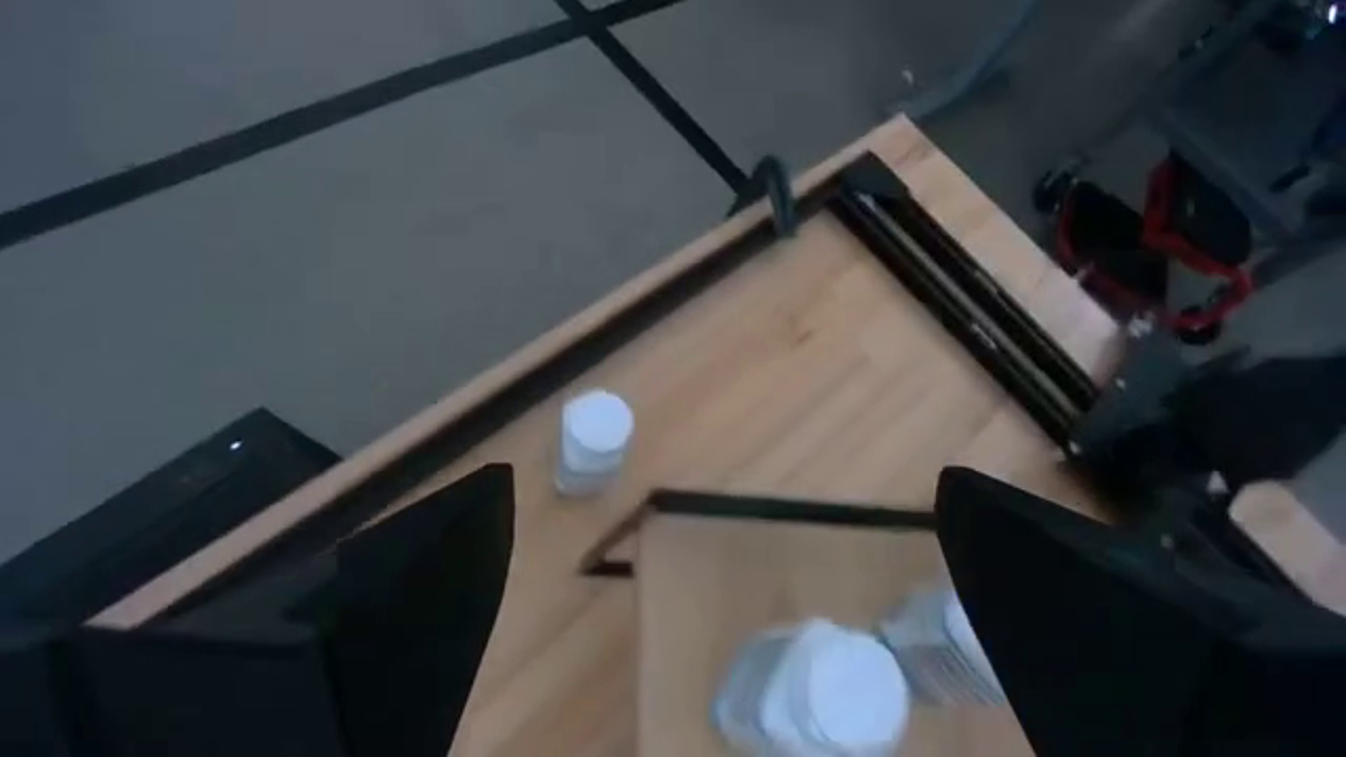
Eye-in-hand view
- Tell me the distance between the camera and the white bottle at (810, 703). Answer in mm.
- 227 mm.
- please estimate depth for the white cap at (596, 417)
Answer in mm.
- 407 mm.
- The white cap at (596, 417) width (mm)?
- 41 mm.
- Estimate the distance that separates the white cap at (596, 417) and the white bottle at (810, 703). Answer in mm.
- 221 mm.
